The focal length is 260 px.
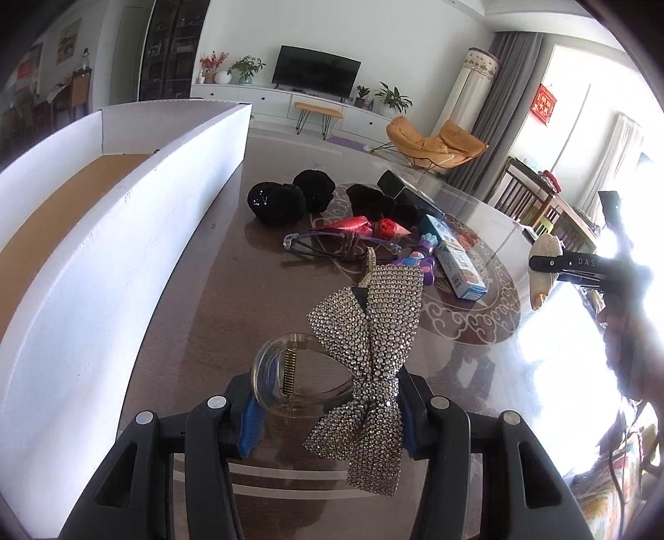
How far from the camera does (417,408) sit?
83 millimetres

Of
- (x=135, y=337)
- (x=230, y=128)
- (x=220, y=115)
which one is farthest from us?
(x=230, y=128)

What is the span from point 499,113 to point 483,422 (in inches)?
117.80

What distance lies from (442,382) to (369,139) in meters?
2.908

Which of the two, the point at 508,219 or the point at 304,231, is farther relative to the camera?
the point at 508,219

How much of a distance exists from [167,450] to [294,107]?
294.5 centimetres

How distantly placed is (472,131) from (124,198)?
3.160 metres

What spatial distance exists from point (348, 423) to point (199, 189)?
237mm

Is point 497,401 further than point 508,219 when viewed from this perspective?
No

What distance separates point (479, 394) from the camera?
0.199 metres

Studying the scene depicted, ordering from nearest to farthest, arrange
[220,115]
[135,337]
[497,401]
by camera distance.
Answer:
[135,337] → [497,401] → [220,115]

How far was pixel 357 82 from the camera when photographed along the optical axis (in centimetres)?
212.7

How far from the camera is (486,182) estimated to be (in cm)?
209.6

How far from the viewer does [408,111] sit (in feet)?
7.643

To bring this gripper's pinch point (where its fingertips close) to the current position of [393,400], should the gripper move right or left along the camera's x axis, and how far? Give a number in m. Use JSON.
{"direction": "right", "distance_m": 0.027}

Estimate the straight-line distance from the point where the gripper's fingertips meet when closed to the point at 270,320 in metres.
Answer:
0.080

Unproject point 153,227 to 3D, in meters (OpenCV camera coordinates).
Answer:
(-0.114, -0.040, 0.139)

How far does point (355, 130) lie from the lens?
2.415 metres

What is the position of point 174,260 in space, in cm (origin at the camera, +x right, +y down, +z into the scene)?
(-13.3, -2.4, 19.6)

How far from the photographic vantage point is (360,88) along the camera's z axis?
2178 mm

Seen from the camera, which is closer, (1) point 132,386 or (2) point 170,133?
(1) point 132,386

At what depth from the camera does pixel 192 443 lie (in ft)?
0.196

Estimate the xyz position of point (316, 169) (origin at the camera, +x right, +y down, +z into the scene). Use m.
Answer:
(-0.016, -0.212, 0.421)

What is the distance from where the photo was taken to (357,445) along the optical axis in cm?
8.9

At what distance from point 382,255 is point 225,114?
256 millimetres

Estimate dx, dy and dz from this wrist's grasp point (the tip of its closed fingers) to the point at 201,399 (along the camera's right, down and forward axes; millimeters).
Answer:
(-80, 37, 10)

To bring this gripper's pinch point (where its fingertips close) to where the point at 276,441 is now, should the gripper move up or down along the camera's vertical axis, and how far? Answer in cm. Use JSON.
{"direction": "down", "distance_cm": 6.1}
